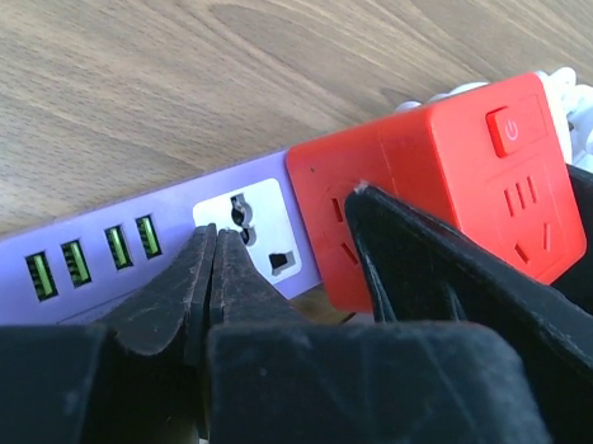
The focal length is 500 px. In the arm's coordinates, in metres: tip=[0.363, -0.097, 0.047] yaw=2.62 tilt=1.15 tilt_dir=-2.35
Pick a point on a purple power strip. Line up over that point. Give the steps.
Purple power strip: at (0, 272)
Going straight down, the gripper lands at: (173, 245)
Gap right in the picture ≈ -0.059 m
Gap up in the picture ≈ -0.010 m
Picture right, in the arm's axes = (cos(yaw), sin(yaw)) = (cos(2.62), sin(2.62)) = (-0.867, 0.498)
Picture up, in the arm's axes = (-sin(yaw), cos(yaw)) = (-0.498, -0.867)
Move = gap right × picture right + gap up × picture up = -0.059 × (-0.867, 0.498) + (-0.010) × (-0.498, -0.867) = (0.056, -0.021) m
Goal = tip + move = (0.363, -0.097) + (0.056, -0.021) = (0.419, -0.118) m
Distance to move = √(0.056² + (-0.021)²) = 0.060 m
Lined up already (within 0.02 m)? 0.060 ≥ 0.02, so no
